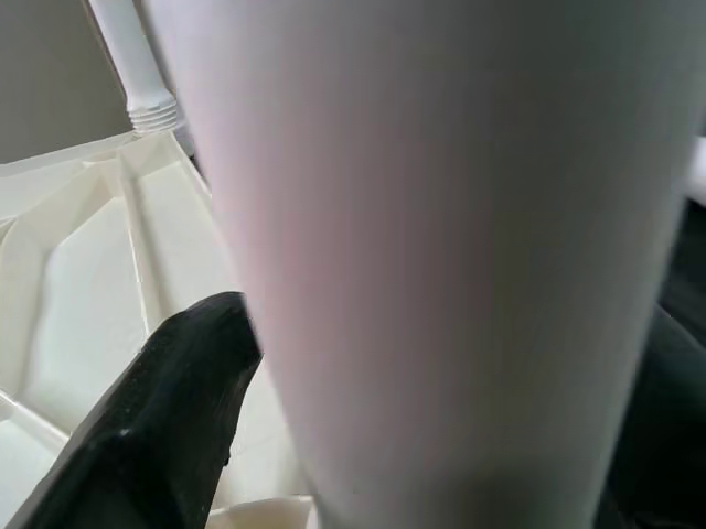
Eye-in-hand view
- Give me the range from the camera to point <470, 50>.
- Approximately 3.9 cm
- How much distance lies between point <624, 77> and point <559, 58>, point to point?
- Approximately 0.8 cm
- What distance is point <420, 226> from the camera at?
- Approximately 4.5 cm
- How far is point <559, 58> from me, looking through this camera?
- Approximately 3.9 cm
- From where this photo was taken, how far away is point <122, 66>?
- Approximately 38.4 cm
